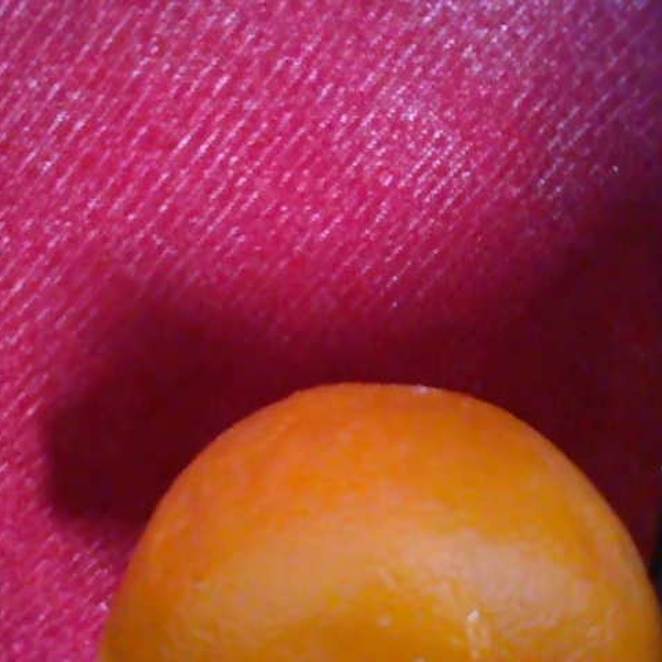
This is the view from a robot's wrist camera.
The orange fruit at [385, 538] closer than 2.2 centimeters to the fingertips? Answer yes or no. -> No
